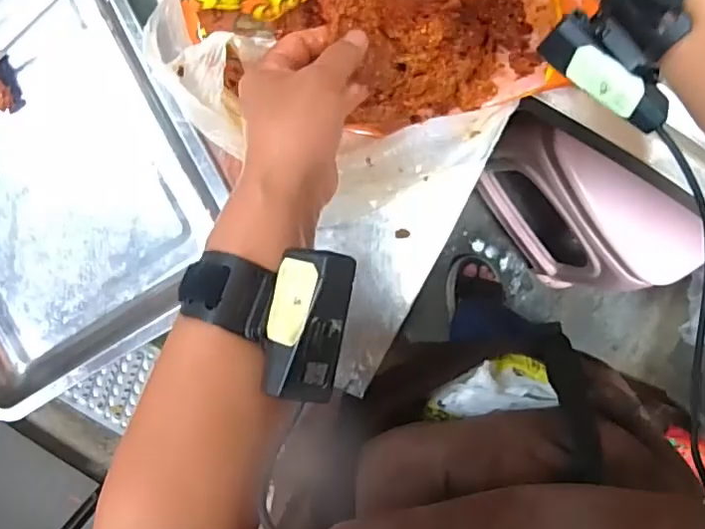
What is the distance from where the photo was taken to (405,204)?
45.2cm

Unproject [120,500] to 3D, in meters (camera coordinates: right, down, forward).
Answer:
(-0.109, 0.109, 0.257)

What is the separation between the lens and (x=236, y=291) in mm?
293

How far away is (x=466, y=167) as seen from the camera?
0.435m

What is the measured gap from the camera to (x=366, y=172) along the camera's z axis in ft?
1.302

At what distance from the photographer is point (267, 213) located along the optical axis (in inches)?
11.92

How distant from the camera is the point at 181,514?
0.252 meters

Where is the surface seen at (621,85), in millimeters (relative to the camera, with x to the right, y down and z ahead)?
(126, -85, 262)

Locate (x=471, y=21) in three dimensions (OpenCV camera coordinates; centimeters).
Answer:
(8.5, -17.7, 41.6)

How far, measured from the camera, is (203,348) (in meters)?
0.287

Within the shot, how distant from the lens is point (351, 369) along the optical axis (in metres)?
0.471

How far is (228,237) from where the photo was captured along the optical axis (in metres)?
0.305
